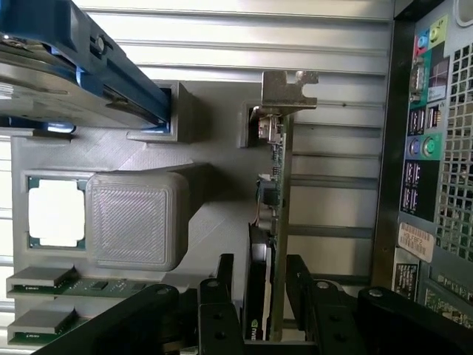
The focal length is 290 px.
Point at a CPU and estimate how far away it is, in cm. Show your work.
Location: (55, 212)
Edge pixels: (55, 247), (57, 179)
Apparent size = √((57 - 55)² + (247 - 179)²) = 68 px
Physical size ≈ 5.1 cm
Distance from the camera = focal length × physical size / apparent size = 290 × 5.1 / 68 = 21.8 cm
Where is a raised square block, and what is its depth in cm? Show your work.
Location: (132, 219)
Edge pixels: (86, 221), (188, 221)
Apparent size = 188 - 86 = 102 px
Physical size ≈ 2.9 cm
Distance from the camera = focal length × physical size / apparent size = 290 × 2.9 / 102 = 8.2 cm
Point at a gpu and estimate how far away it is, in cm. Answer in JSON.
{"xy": [276, 200], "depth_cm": 15.0}
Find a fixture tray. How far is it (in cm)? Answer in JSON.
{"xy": [214, 148], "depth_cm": 22.1}
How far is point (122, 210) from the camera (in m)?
0.082
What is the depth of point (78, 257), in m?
0.228
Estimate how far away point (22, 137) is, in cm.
22.3
